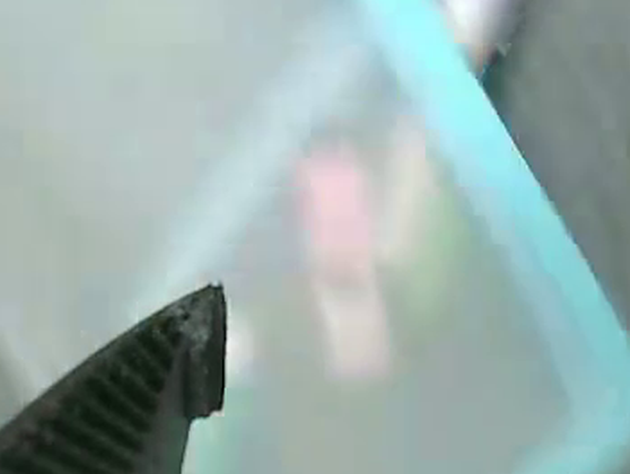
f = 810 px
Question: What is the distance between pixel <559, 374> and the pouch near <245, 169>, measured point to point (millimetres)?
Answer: They're about 109 millimetres apart.

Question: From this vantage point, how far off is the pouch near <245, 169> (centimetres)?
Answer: 21 centimetres.

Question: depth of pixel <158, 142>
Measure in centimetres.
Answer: 21 centimetres, roughly.

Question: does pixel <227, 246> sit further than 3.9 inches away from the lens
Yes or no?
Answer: yes

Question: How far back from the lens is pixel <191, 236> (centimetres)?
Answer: Its depth is about 21 centimetres.

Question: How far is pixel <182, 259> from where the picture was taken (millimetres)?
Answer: Roughly 214 millimetres from the viewpoint.

